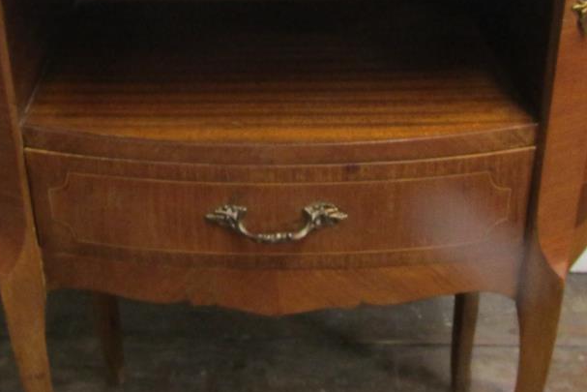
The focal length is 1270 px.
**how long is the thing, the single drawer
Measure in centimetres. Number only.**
30.9

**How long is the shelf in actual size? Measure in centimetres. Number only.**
31.4

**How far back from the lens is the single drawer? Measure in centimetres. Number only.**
80.2

